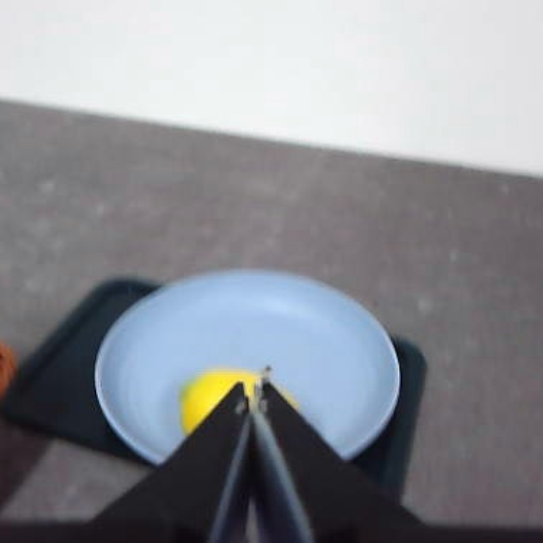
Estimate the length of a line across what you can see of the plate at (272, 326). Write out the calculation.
Actual span ≈ 19.9 cm
Opposite edges: (95, 370), (396, 361)
Apparent span = √((396 - 95)² + (370 - 361)²) = 301 px
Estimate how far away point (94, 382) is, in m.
0.45
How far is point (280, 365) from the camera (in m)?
0.46
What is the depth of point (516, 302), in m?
0.54
